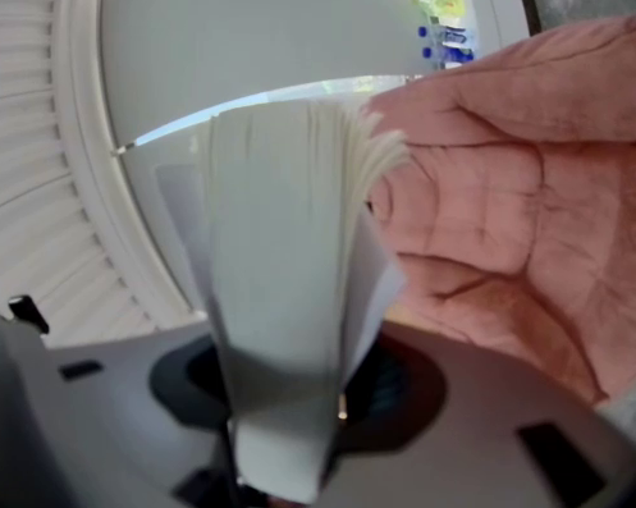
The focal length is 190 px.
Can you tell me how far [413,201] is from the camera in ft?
1.688

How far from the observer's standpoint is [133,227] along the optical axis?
1.123 meters

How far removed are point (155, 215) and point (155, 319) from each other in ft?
3.958

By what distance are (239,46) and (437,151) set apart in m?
0.902

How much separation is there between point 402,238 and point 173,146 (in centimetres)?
124.3

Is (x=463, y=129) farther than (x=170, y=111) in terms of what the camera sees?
No

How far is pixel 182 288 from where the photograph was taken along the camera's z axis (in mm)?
1637

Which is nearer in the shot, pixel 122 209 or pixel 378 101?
pixel 378 101

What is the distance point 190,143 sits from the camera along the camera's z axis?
0.794 m

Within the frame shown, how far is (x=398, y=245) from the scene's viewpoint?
0.587 metres

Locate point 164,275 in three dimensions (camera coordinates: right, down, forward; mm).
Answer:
(-1392, 251, 1463)

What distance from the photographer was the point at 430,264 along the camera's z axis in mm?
539

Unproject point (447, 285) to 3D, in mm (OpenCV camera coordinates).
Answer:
(351, 96, 487)

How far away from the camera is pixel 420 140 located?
425mm

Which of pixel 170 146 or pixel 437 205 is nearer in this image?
pixel 437 205

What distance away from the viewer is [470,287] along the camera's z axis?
0.450m

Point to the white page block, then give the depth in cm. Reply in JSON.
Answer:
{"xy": [283, 269], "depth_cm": 7.0}

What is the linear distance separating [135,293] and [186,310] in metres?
0.547
